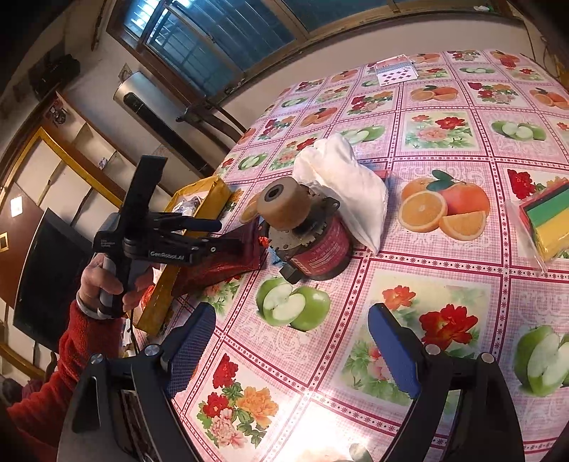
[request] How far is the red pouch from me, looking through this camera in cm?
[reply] Around 25.7cm
